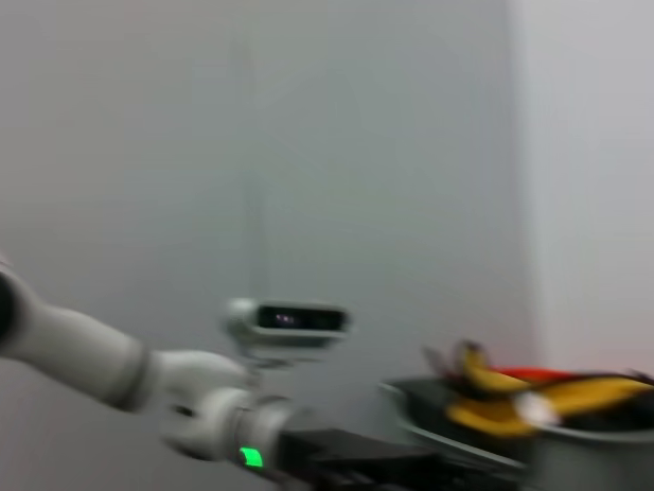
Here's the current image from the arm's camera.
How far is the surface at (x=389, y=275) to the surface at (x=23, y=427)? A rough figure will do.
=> The distance separating the surface at (x=389, y=275) and the surface at (x=23, y=427) is roughly 467 mm.
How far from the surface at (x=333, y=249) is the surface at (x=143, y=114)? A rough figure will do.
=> Taking depth into account, the surface at (x=143, y=114) and the surface at (x=333, y=249) are 284 mm apart.
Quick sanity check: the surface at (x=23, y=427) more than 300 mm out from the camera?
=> yes
